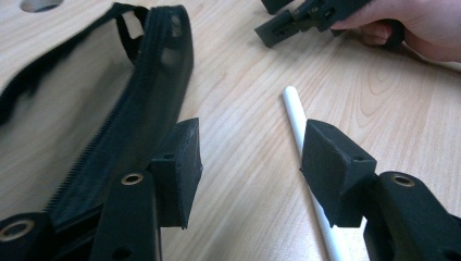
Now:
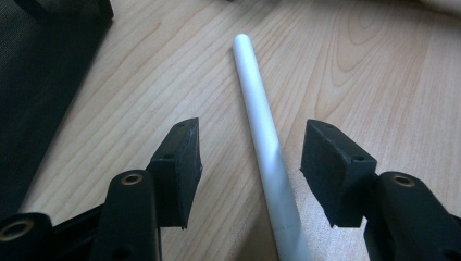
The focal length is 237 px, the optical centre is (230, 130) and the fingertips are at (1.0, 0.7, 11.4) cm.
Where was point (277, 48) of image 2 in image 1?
[315, 96]
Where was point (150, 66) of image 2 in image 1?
[222, 107]
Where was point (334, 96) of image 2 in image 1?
[359, 135]
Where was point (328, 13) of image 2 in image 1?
[353, 68]
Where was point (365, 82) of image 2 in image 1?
[383, 124]
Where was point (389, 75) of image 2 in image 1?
[401, 120]
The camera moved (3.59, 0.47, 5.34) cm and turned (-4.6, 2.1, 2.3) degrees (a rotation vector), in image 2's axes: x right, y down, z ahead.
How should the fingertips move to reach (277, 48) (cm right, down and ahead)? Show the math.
In image 1: (315, 96)
Lens distortion: small
Corrected for the turn = (315, 96) rotated by (4.6, -2.1, -2.3) degrees = (305, 74)
Shift in x = 305 − 277 = 28 px
Pixels from centre = 305 − 230 = 75 px
Depth = (focal length × move right − pixels from centre × move ahead) / shift = (237 × 3.59 − 75 × 5.34) / 28 = (850.83 − 400.5) / 28 = 450.33 / 28 = 16.1 cm
Right of the camera = (x − centre x) × depth / focal length = (277 − 230) × 16.1 / 237 = 3.2 cm
Down from the camera = (y − centre y) × depth / focal length = (48 − 130) × 16.1 / 237 = -5.6 cm
Offset = (right, down, depth) − fingertips = (3.2, -5.6, 16.1) − (1.0, 0.7, 11.4) = (2.2, -6.3, 4.7) cm
If I closed now, would that point be between the fingertips? no
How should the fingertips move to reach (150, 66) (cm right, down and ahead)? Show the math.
In image 1: (222, 107)
Lens distortion: small
Corrected for the turn = (222, 107) rotated by (4.6, -2.1, -2.3) degrees = (212, 88)
Shift in x = 212 − 150 = 62 px
Pixels from centre = 212 − 230 = -18 px
Depth = (focal length × move right − pixels from centre × move ahead) / shift = (237 × 3.59 − (-18) × 5.34) / 62 = (850.83 − (-96.12)) / 62 = 946.95 / 62 = 15.3 cm
Right of the camera = (x − centre x) × depth / focal length = (150 − 230) × 15.3 / 237 = -5.2 cm
Down from the camera = (y − centre y) × depth / focal length = (66 − 130) × 15.3 / 237 = -4.1 cm
Offset = (right, down, depth) − fingertips = (-5.2, -4.1, 15.3) − (1.0, 0.7, 11.4) = (-6.2, -4.8, 3.9) cm
If I closed now, would that point be between the fingertips? no
